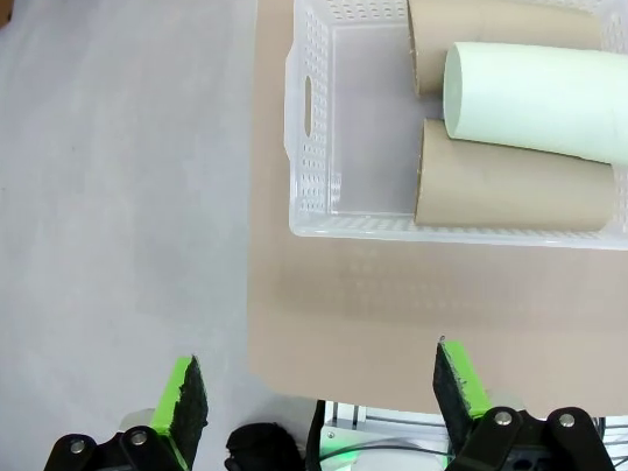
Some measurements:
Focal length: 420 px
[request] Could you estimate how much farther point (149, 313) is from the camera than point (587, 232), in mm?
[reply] 1183 millimetres
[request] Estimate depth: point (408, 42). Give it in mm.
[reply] 364 millimetres
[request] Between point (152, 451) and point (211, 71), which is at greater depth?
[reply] Point (211, 71)
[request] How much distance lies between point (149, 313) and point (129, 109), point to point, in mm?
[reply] 767 millimetres
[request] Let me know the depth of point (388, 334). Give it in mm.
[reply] 397 millimetres
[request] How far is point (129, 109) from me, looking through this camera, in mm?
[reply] 1425 millimetres
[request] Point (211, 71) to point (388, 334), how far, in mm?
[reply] 1198 millimetres
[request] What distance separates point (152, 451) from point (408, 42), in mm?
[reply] 384 millimetres
